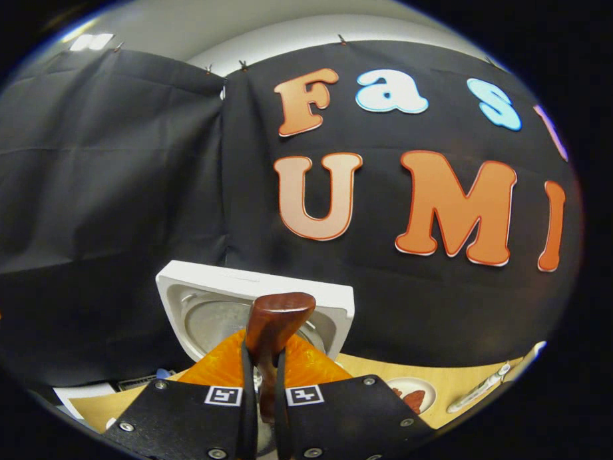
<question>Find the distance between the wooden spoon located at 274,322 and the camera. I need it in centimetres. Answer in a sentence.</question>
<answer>The distance from the camera to the wooden spoon located at 274,322 is 8.8 centimetres.</answer>
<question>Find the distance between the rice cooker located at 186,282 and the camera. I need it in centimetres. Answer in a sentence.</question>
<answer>The distance from the camera to the rice cooker located at 186,282 is 19.3 centimetres.</answer>
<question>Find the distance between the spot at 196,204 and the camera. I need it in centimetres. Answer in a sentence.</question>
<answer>The distance from the camera to the spot at 196,204 is 84.2 centimetres.</answer>
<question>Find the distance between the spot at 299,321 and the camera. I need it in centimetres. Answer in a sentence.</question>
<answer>The distance from the camera to the spot at 299,321 is 9.3 centimetres.</answer>
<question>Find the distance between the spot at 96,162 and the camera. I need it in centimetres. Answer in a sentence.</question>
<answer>The distance from the camera to the spot at 96,162 is 46.4 centimetres.</answer>
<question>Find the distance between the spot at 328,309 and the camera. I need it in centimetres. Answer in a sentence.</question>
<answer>The distance from the camera to the spot at 328,309 is 18.5 centimetres.</answer>
